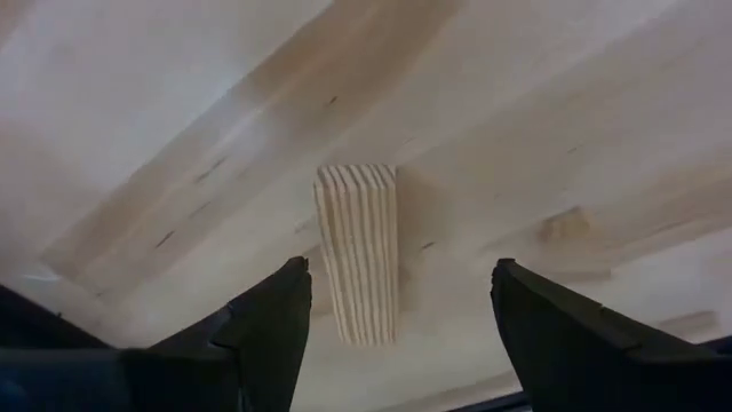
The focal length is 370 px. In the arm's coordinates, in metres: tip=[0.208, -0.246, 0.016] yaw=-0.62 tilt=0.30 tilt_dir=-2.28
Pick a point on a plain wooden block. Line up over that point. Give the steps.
Plain wooden block: pixel (355, 187)
Going straight down, the gripper lands at: (401, 247)
Offset right in the image ≈ -0.014 m
Offset up in the image ≈ 0.023 m
Image right, in the arm's axes = (cos(yaw), sin(yaw)) = (cos(-0.62), sin(-0.62)) = (0.814, -0.581)
Image up, in the arm's axes = (-sin(yaw), cos(yaw)) = (0.581, 0.814)
Move = offset right * image right + offset up * image up = -0.014 * (0.814, -0.581) + 0.023 * (0.581, 0.814) = (0.002, 0.027) m
New position = tip + move = (0.208, -0.246) + (0.002, 0.027) = (0.210, -0.219) m
Distance to move = sqrt(0.002^2 + 0.027^2) = 0.027 m
Lined up to begin with (within 0.02 m)? 0.027 >= 0.02, so no
